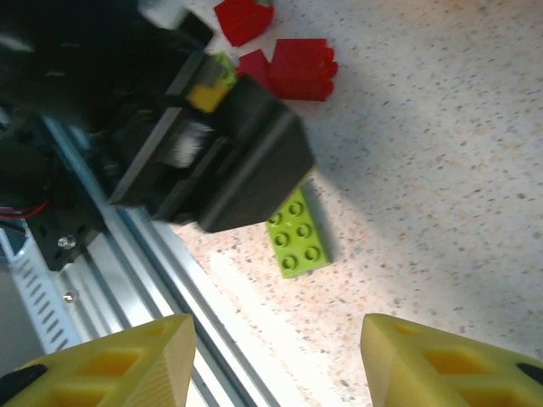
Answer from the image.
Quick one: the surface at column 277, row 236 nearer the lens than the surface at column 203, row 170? nope
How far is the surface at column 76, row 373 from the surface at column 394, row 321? 2.8 inches
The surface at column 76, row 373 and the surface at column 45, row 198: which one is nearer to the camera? the surface at column 76, row 373
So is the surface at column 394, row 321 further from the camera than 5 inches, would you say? nope
